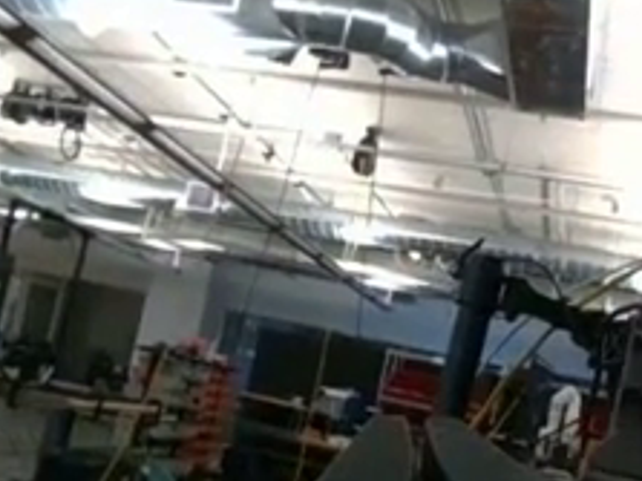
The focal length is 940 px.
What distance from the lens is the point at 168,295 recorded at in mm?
5044

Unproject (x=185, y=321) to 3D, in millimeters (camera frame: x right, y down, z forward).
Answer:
(-720, 436, 4981)

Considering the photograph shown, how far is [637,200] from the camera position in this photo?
5019mm

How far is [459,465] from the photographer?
0.09 m

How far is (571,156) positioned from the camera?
481.1cm

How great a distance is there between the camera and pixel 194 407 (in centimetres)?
469.4

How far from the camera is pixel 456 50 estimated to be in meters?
3.62

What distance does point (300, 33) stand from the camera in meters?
3.67

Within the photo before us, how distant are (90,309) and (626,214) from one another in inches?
115.08

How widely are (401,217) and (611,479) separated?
471.7 cm

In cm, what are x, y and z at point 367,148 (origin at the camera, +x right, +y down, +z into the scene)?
(24.8, -48.5, 502.7)

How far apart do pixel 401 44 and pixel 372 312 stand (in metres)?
1.75

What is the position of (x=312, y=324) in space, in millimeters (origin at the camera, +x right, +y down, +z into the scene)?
(-44, 447, 4927)

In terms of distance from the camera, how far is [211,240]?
202.88 inches

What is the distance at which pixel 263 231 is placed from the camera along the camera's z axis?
16.967 feet
